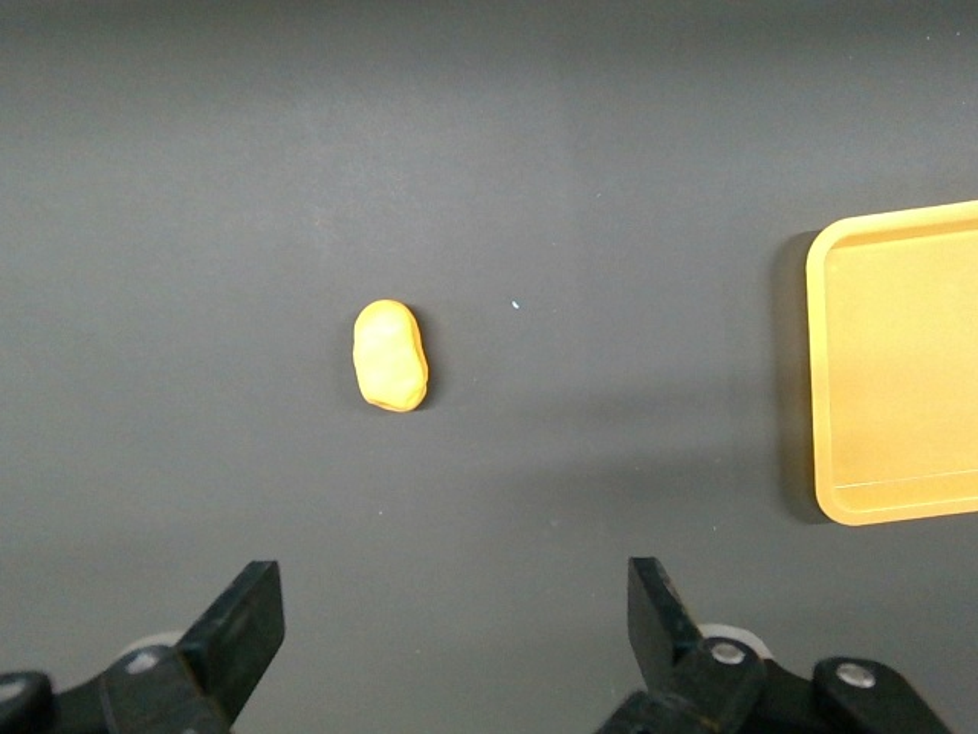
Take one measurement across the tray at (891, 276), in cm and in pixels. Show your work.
Real size ≈ 26.1 cm
Edges: (892, 213), (892, 519)
Apparent size = 519 - 213 = 306 px
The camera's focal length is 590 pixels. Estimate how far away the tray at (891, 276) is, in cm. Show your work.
Distance = focal length · real size / apparent size = 590 · 26.1 / 306 = 50.3 cm
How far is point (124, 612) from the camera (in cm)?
55.8
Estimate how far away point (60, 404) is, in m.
0.527
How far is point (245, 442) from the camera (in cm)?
53.2
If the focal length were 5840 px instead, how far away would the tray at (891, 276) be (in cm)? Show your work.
Distance = focal length · real size / apparent size = 5840 · 26.1 / 306 = 498.1 cm
